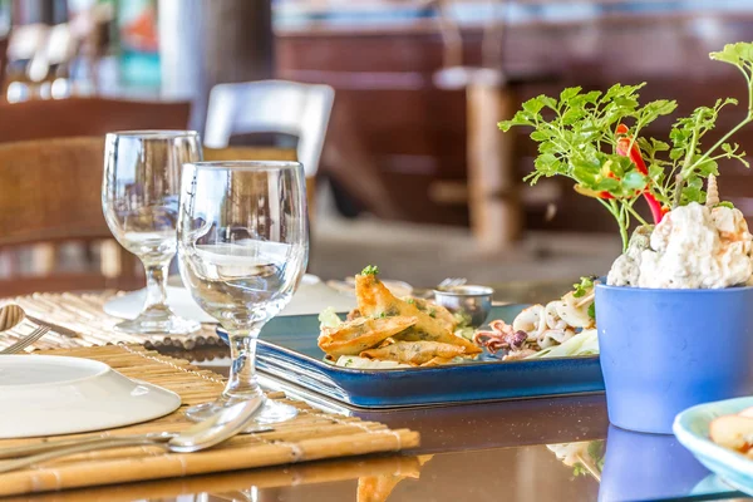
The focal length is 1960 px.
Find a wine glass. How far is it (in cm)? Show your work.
Position in the image: (244, 260)
Endpoints: (241, 162), (256, 421)
Size in the image = √((256 − 241)² + (421 − 162)²) = 259 px
True size ≈ 16.6 cm
Depth = focal length × true size ÷ size in the image = 1960 × 16.6 ÷ 259 = 125.6 cm
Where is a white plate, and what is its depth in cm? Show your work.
Position in the image: (190, 309)
Endpoints: (104, 306), (353, 299)
Size in the image = √((353 − 104)² + (306 − 299)²) = 249 px
True size ≈ 22.1 cm
Depth = focal length × true size ÷ size in the image = 1960 × 22.1 ÷ 249 = 174.0 cm
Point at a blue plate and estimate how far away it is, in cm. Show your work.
Position in the image: (417, 384)
Endpoints: (217, 331), (601, 384)
Size in the image = √((601 − 217)² + (384 − 331)²) = 388 px
True size ≈ 27.1 cm
Depth = focal length × true size ÷ size in the image = 1960 × 27.1 ÷ 388 = 136.9 cm
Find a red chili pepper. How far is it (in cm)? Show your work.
Position in the image: (640, 167)
Endpoints: (618, 124), (660, 220)
Size in the image = √((660 − 618)² + (220 − 124)²) = 105 px
True size ≈ 6.8 cm
Depth = focal length × true size ÷ size in the image = 1960 × 6.8 ÷ 105 = 126.9 cm
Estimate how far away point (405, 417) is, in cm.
131.7
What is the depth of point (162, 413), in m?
1.26
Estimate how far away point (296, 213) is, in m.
1.26
